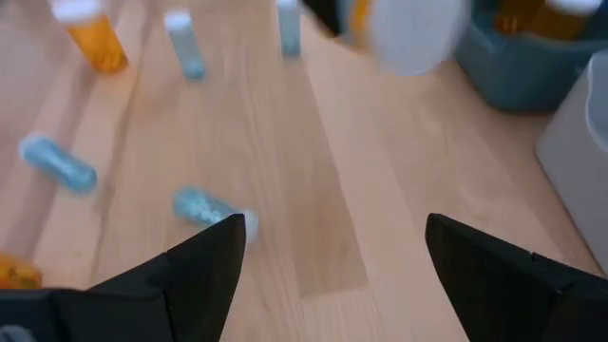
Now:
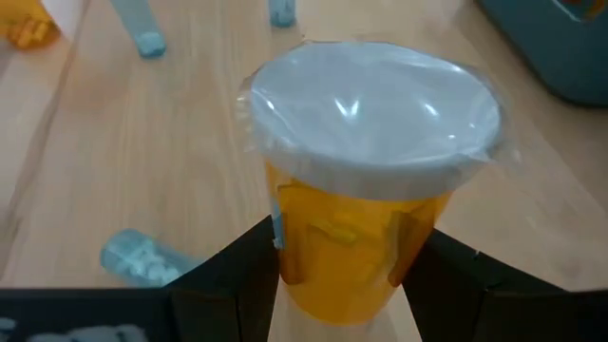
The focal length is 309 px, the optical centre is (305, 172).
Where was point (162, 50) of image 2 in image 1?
[202, 73]
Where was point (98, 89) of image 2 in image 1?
[158, 101]
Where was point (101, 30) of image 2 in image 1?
[156, 59]
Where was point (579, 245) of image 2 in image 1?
[492, 205]
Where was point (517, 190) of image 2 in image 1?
[454, 169]
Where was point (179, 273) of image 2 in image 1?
[222, 212]
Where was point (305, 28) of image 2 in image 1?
[309, 61]
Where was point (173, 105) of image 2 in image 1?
[212, 112]
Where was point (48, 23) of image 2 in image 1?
[120, 54]
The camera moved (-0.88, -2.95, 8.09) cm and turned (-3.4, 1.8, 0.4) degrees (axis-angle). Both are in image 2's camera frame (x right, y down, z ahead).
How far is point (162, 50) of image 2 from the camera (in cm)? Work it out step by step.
Match in image 1: (202, 73)
Lens distortion: small
With the camera's turn undone = (202, 73) rotated by (3.4, -1.8, -0.4) degrees = (188, 52)
Parallax in x = 188 - 162 = 26 px
Pixels from centre = 188 - 305 = -117 px
Depth = (focal length * move right - pixels from centre * move ahead) / parallax = (309 * (-0.88) - (-117) * 8.09) / 26 = (-271.92 - (-946.53)) / 26 = 674.61 / 26 = 25.9 cm
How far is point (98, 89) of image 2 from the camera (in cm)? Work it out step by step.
Match in image 1: (158, 101)
Lens distortion: small
With the camera's turn undone = (158, 101) rotated by (3.4, -1.8, -0.4) degrees = (143, 81)
Parallax in x = 143 - 98 = 45 px
Pixels from centre = 143 - 305 = -162 px
Depth = (focal length * move right - pixels from centre * move ahead) / parallax = (309 * (-0.88) - (-162) * 8.09) / 45 = (-271.92 - (-1310.58)) / 45 = 1038.66 / 45 = 23.1 cm
